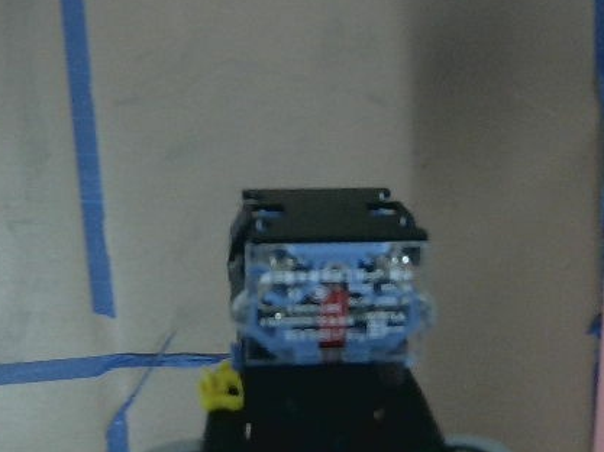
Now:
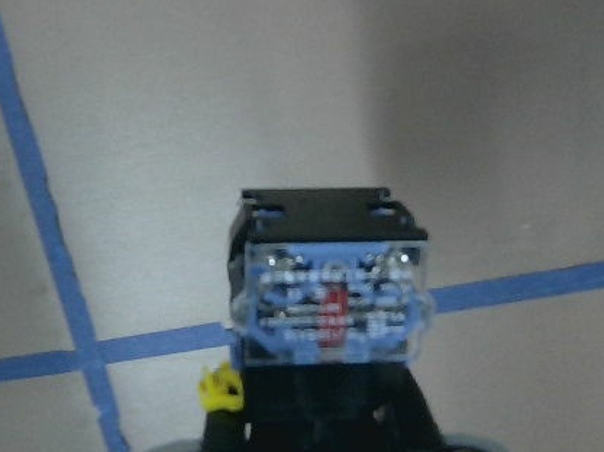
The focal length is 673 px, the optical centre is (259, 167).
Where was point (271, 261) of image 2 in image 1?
moved
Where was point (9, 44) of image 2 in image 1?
out of view
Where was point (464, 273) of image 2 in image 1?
out of view
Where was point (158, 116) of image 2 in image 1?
out of view
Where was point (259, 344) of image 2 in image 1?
moved
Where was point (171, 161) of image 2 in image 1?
out of view
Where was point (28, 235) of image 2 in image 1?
out of view
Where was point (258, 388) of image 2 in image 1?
moved
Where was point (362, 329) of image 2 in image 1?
moved
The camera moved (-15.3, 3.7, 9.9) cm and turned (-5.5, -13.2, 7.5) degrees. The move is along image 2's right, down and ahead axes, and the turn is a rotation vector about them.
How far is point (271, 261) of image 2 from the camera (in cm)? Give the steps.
In image 1: it moved, so can't triangulate
Depth ≈ 12.0 cm
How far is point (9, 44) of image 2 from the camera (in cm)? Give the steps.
In image 1: out of view, so can't triangulate
Depth ≈ 23.6 cm
